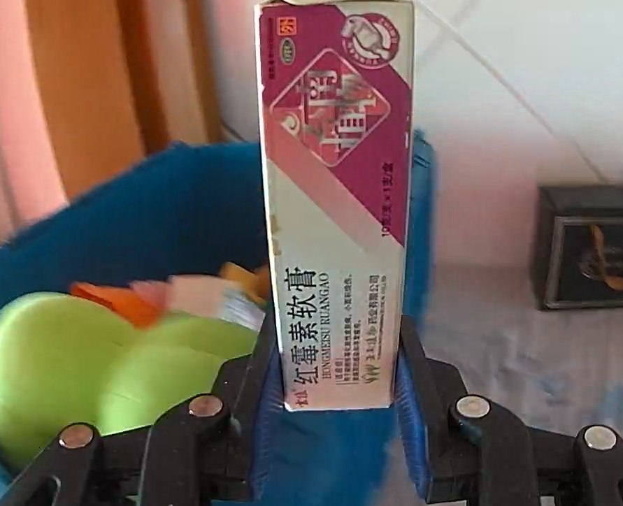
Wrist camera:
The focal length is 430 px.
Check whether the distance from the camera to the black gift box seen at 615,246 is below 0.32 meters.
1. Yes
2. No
2. No
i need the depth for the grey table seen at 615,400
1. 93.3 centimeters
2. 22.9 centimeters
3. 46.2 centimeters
3. 46.2 centimeters
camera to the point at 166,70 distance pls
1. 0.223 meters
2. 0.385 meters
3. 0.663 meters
3. 0.663 meters
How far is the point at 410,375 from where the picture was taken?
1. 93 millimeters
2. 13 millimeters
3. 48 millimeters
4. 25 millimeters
1. 93 millimeters
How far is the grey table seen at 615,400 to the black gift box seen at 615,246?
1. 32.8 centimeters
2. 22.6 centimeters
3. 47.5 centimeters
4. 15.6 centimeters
2. 22.6 centimeters
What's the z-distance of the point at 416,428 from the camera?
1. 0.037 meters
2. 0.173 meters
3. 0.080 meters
3. 0.080 meters
